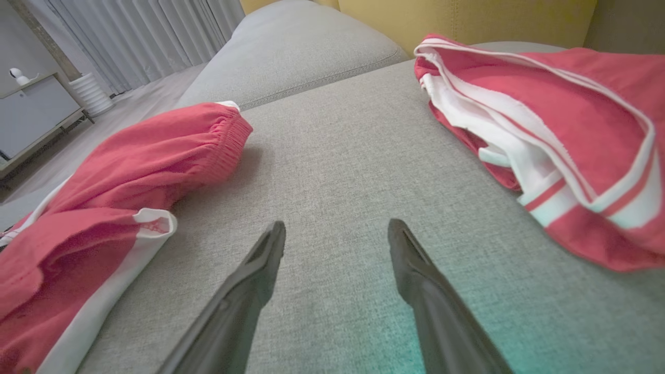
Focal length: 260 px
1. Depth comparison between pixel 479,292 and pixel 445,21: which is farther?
pixel 445,21
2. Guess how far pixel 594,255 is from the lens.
roughly 10.1 cm
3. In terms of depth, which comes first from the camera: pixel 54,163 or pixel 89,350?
pixel 89,350
